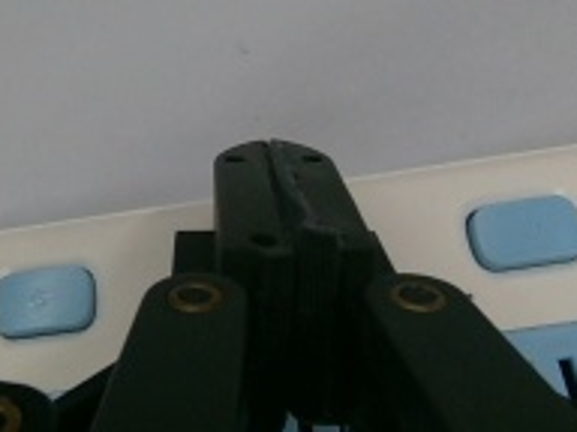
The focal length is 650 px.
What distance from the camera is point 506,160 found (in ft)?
0.401

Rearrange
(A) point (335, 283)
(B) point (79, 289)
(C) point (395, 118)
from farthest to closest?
(C) point (395, 118)
(B) point (79, 289)
(A) point (335, 283)

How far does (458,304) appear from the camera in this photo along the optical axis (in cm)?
7.7

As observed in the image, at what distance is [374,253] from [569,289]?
0.047m

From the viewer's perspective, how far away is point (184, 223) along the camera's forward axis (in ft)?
0.382

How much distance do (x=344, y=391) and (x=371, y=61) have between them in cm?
10.2

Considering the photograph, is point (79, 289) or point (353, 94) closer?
point (79, 289)

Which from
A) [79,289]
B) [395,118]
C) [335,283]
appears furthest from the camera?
[395,118]

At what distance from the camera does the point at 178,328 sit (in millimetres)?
69

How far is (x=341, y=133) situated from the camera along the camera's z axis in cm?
15.7

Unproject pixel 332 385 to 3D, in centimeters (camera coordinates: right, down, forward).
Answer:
(0.5, 2.1, 8.4)

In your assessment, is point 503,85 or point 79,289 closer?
point 79,289

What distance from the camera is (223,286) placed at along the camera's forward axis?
0.077 meters

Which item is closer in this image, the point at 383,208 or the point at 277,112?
the point at 383,208

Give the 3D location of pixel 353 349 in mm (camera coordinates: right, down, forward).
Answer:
(8, 16, 82)

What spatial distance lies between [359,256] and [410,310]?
0.010m

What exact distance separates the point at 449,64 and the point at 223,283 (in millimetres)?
108

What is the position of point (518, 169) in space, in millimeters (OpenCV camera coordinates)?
(41, -8, 121)

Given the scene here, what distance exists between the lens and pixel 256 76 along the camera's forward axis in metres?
0.163

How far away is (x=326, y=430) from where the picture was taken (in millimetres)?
104

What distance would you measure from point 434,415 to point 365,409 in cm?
1.9

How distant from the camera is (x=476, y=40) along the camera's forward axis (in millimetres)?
165

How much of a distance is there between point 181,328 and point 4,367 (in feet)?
0.187
